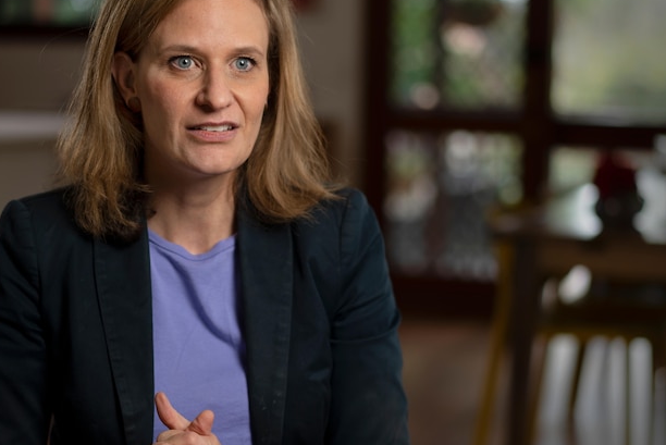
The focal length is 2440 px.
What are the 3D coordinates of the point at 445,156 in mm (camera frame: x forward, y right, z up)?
(11864, 547, 323)

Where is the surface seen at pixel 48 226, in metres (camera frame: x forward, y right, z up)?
(2.85, -0.33, -0.01)

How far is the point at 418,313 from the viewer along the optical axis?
11660 mm

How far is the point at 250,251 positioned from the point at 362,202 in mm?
224

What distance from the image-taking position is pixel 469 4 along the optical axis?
1149 centimetres

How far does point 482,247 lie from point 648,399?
3.22m

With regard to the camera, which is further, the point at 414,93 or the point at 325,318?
the point at 414,93

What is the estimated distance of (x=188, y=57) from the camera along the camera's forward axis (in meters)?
2.75

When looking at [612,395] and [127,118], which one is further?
[612,395]

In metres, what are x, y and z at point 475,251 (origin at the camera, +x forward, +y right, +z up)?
(11.83, 0.69, -0.14)

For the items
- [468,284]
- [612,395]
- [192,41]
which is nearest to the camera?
[192,41]

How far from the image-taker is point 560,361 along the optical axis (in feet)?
32.4

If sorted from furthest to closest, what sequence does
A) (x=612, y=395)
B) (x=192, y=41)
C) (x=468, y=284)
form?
(x=468, y=284), (x=612, y=395), (x=192, y=41)

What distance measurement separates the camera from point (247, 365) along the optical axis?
9.34ft

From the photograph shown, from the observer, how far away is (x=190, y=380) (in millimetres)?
2834

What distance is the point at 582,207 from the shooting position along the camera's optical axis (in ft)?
22.5

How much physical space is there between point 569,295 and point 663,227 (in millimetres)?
1093

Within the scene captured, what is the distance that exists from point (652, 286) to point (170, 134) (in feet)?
15.4

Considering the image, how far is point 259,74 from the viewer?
2.86 metres

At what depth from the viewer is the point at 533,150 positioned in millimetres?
11409

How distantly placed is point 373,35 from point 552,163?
43.4 inches

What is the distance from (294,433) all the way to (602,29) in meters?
8.72
